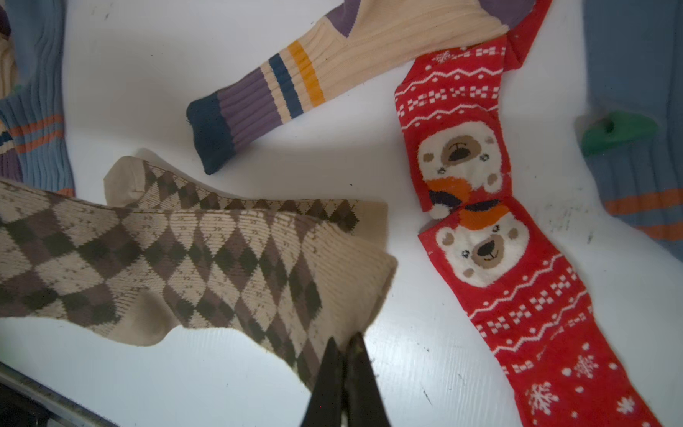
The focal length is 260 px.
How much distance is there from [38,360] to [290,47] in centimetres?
46.4

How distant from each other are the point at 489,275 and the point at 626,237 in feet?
0.322

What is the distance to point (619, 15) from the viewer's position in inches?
7.46

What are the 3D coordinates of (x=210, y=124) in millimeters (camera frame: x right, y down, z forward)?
(-136, -86, 262)

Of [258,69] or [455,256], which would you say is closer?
[455,256]

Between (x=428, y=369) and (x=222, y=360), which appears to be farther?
(x=222, y=360)

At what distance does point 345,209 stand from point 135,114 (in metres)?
0.270

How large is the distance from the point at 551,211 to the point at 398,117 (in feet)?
0.454

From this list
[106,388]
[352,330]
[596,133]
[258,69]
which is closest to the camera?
[352,330]

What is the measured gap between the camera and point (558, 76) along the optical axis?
0.203 m

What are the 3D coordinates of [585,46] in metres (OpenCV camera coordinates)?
(0.188, -0.121, 0.200)

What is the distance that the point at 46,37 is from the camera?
12.65 inches

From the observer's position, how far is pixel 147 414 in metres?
0.281

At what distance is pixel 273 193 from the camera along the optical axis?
9.85 inches

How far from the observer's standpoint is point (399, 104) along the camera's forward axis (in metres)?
0.219

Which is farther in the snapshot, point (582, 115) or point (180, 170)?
point (180, 170)

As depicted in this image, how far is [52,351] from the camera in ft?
1.017

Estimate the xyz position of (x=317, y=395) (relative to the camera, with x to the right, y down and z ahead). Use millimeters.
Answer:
(-6, 45, 69)

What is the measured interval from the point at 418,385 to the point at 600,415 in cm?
12.2

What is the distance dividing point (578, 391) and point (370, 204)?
195mm

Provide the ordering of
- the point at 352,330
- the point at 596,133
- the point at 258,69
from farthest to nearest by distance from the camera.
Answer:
the point at 258,69, the point at 596,133, the point at 352,330

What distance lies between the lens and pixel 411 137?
213mm

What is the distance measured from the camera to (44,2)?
1.062ft
